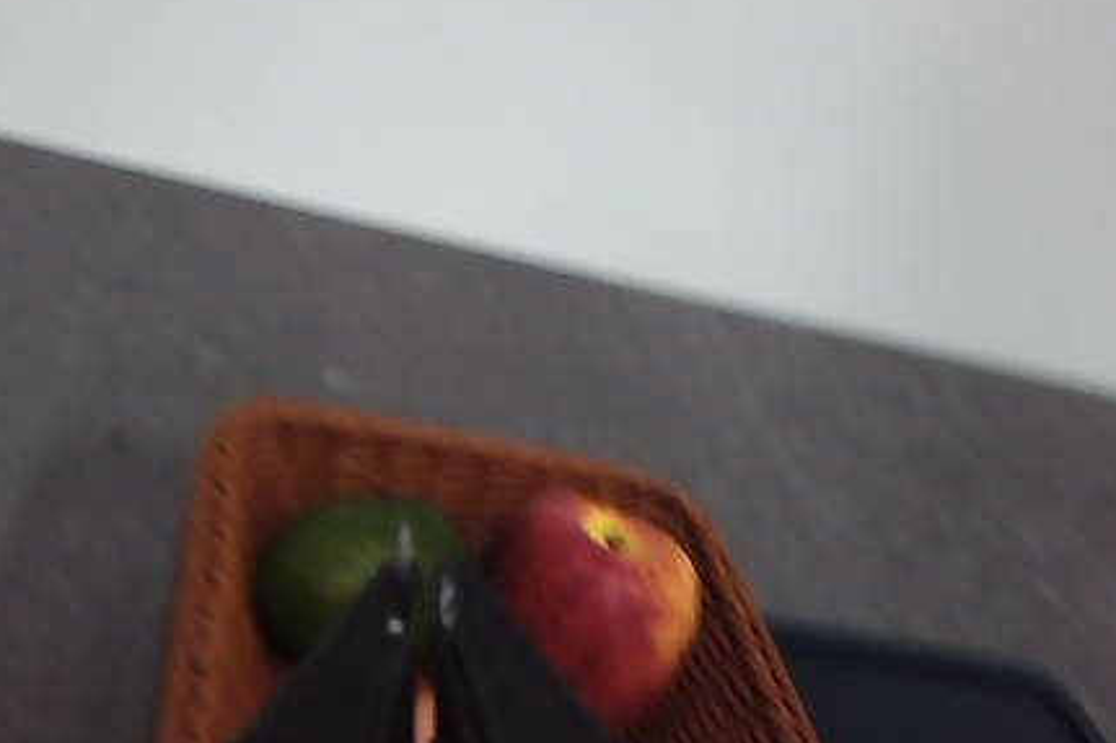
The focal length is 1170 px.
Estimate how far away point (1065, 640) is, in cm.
57.9
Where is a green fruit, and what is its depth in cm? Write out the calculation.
Location: (312, 570)
Edges: (256, 614), (429, 505)
Size in pixels = √((429 - 256)² + (614 - 505)²) = 204 px
True size ≈ 6.8 cm
Distance = focal length · true size / size in pixels = 1170 · 6.8 / 204 = 39.0 cm
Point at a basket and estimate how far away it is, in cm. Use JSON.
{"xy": [731, 739], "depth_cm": 38.0}
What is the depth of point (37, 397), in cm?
50.3
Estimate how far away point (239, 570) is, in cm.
37.5
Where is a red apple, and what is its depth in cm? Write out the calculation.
Location: (599, 583)
Edges: (529, 503), (674, 672)
Size in pixels = √((674 - 529)² + (672 - 503)²) = 223 px
True size ≈ 7.2 cm
Distance = focal length · true size / size in pixels = 1170 · 7.2 / 223 = 37.8 cm
